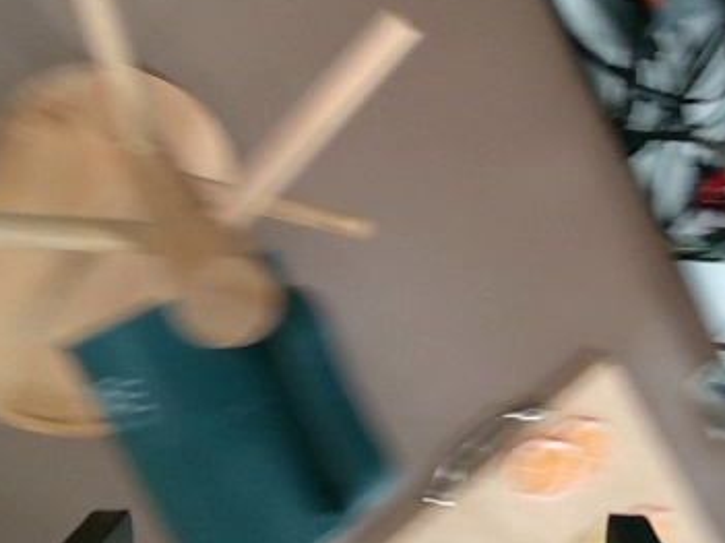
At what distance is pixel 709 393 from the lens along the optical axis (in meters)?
0.681

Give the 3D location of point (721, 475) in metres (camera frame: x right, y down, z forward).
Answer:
(0.339, 0.193, 0.734)

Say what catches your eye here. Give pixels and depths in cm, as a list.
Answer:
- cup (240, 446): 24.6 cm

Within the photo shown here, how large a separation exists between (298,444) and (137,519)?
33.5 cm

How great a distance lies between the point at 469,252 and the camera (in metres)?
0.562

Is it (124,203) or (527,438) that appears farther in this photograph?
(527,438)

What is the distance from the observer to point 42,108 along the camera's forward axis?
430 mm

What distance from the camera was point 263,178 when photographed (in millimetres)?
226

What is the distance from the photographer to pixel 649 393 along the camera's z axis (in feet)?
2.184

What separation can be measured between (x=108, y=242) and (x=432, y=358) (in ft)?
1.235

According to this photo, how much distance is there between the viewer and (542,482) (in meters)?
0.626

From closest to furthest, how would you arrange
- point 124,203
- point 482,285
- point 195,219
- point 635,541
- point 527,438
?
point 635,541
point 195,219
point 124,203
point 482,285
point 527,438

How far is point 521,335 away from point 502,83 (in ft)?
0.622

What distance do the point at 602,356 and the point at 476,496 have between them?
5.90 inches

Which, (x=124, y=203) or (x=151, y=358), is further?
(x=124, y=203)

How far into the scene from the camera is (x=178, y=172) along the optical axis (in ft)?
1.007

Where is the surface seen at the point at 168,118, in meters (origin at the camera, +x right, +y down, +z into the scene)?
(-0.107, -0.085, 0.452)

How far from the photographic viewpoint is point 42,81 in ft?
1.426
